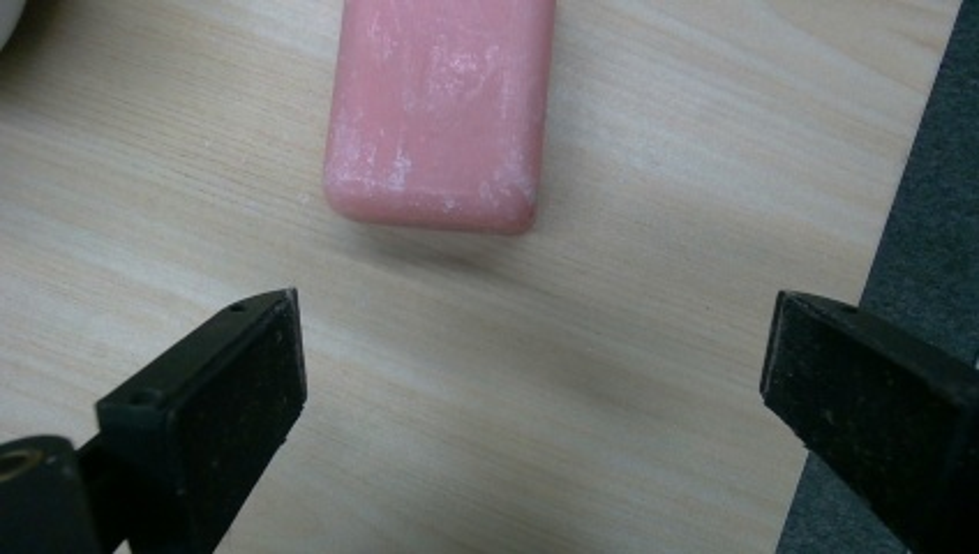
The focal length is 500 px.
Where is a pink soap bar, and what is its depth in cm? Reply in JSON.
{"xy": [444, 63], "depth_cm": 11.8}
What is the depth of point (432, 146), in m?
0.118
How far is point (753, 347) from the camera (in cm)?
14.2
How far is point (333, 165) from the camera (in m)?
0.119
